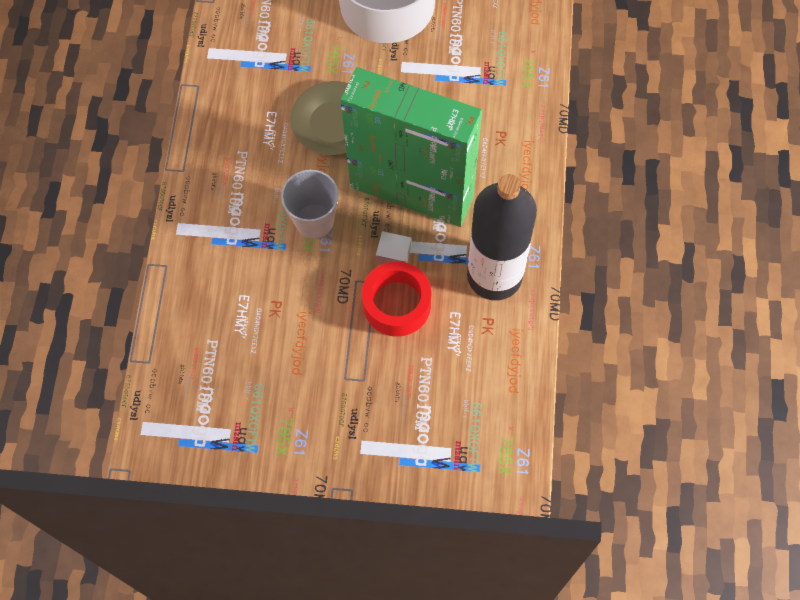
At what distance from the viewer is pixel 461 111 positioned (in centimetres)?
166.3

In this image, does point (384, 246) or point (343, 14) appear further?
point (343, 14)

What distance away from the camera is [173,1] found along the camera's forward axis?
3.023 meters

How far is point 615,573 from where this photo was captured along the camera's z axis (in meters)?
2.480

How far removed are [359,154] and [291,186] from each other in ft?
0.404

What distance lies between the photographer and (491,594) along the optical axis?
1.689m

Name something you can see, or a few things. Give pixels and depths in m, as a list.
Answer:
- box (410, 145): 1.715 m
- bottle (500, 238): 1.638 m

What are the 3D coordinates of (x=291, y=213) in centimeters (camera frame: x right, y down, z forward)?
(-16.6, -13.2, 181.1)

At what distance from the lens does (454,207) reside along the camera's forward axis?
184.3 cm

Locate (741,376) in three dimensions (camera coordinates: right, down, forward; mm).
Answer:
(759, 170, 2635)

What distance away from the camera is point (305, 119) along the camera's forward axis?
6.454ft

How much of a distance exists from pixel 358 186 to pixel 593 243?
99.5cm

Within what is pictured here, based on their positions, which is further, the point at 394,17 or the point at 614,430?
the point at 614,430

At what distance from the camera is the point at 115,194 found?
9.259 feet

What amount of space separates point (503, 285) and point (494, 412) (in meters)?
0.192

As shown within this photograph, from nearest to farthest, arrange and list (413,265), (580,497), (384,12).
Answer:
(413,265) < (384,12) < (580,497)

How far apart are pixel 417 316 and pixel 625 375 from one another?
981mm

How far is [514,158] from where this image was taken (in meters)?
1.944
